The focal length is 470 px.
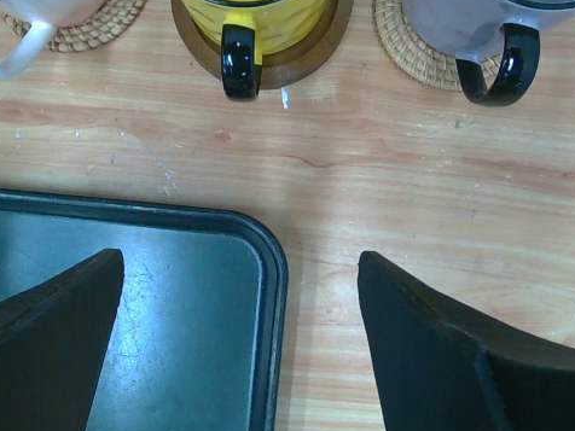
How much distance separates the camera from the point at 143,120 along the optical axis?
0.287 meters

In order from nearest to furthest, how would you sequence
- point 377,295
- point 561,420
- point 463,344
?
point 561,420
point 463,344
point 377,295

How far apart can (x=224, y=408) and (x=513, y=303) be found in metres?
0.188

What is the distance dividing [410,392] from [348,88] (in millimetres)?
217

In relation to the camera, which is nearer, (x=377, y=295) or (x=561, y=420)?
(x=561, y=420)

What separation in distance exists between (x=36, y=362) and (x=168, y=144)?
0.696ft

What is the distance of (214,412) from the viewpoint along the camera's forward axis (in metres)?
0.292

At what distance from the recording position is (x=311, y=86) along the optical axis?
28.7 centimetres

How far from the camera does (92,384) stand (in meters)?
0.122

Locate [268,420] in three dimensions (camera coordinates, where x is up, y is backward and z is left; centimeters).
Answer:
(-11.7, -26.9, 1.1)

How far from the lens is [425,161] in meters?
0.289

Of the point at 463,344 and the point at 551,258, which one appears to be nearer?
the point at 463,344

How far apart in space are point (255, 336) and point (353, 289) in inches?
2.62

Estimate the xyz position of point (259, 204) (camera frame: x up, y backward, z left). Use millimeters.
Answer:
(7, -289, 18)

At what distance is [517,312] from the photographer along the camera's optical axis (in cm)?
29.2

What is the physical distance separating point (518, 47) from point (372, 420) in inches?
8.77

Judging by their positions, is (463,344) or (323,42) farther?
(323,42)

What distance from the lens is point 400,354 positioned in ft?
0.360

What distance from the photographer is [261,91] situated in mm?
287

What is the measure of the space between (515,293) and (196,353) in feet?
0.648

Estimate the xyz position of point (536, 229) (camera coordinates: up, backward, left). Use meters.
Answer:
(-0.009, -0.291, -0.150)

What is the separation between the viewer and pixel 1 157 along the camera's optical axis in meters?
0.288

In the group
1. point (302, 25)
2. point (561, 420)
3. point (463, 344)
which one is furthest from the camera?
point (302, 25)
